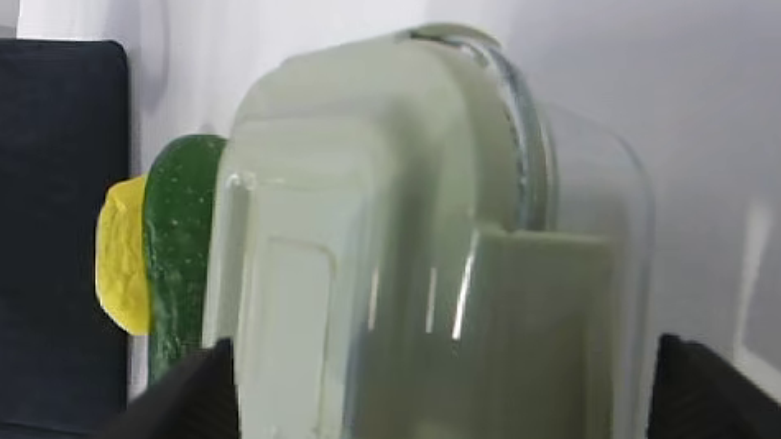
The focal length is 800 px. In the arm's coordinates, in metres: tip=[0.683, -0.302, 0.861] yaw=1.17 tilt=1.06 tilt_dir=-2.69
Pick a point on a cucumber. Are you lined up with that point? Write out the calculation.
Cucumber: pixel (178, 194)
Going straight down, the gripper lands at: (440, 392)
Offset right in the image: about -0.174 m
Offset up in the image: about 0.064 m
Image right, in the arm's axes = (cos(yaw), sin(yaw)) = (cos(1.17), sin(1.17)) = (0.390, 0.921)
Image up, in the arm's axes = (-sin(yaw), cos(yaw)) = (-0.921, 0.390)
Move = offset right * image right + offset up * image up = -0.174 * (0.390, 0.921) + 0.064 * (-0.921, 0.390) = (-0.127, -0.135) m
New position = tip + move = (0.683, -0.302) + (-0.127, -0.135) = (0.556, -0.437) m
Distance to move = sqrt((-0.127)^2 + (-0.135)^2) = 0.185 m
Lined up (within 0.02 m)? 0.185 >= 0.02, so no
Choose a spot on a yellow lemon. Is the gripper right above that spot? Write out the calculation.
Yellow lemon: pixel (120, 278)
Going straight down, the gripper lands at: (440, 392)
Offset right in the image: about -0.246 m
Offset up in the image: about 0.042 m
Image right, in the arm's axes = (cos(yaw), sin(yaw)) = (cos(1.17), sin(1.17)) = (0.390, 0.921)
Image up, in the arm's axes = (-sin(yaw), cos(yaw)) = (-0.921, 0.390)
Move = offset right * image right + offset up * image up = -0.246 * (0.390, 0.921) + 0.042 * (-0.921, 0.390) = (-0.135, -0.210) m
New position = tip + move = (0.683, -0.302) + (-0.135, -0.210) = (0.548, -0.512) m
Distance to move = sqrt((-0.135)^2 + (-0.210)^2) = 0.250 m
Lined up (within 0.02 m)? 0.250 >= 0.02, so no
